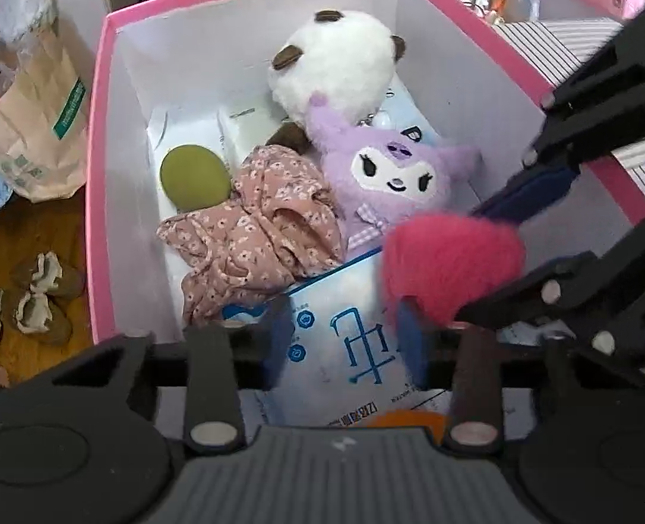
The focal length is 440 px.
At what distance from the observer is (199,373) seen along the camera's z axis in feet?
0.286

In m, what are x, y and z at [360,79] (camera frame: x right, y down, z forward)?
(0.022, -0.105, 0.242)

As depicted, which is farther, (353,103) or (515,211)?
(353,103)

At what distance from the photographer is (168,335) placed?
0.660 ft

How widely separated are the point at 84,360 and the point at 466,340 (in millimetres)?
89

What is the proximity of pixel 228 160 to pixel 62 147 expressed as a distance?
79.6 cm

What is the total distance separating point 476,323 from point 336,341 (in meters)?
0.068

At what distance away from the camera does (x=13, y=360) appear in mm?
893

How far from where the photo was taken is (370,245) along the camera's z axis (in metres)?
0.221

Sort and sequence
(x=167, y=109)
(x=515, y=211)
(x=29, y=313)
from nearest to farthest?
(x=515, y=211)
(x=167, y=109)
(x=29, y=313)

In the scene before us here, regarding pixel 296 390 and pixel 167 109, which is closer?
pixel 296 390

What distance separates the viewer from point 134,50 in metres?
0.245

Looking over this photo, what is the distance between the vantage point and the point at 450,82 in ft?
0.824

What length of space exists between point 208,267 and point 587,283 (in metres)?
0.163

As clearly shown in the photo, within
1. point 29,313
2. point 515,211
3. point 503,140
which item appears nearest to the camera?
point 515,211

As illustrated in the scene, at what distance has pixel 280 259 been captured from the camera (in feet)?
0.674

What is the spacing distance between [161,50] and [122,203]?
0.421 ft

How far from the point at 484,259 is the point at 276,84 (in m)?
0.166

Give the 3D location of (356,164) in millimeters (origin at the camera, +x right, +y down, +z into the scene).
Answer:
(18, -51, 231)

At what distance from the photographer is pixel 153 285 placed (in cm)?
20.6

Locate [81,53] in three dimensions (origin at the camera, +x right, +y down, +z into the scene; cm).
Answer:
(-68.0, -54.8, 99.5)

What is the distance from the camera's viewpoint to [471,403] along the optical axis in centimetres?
7.4

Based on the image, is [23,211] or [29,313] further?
[23,211]
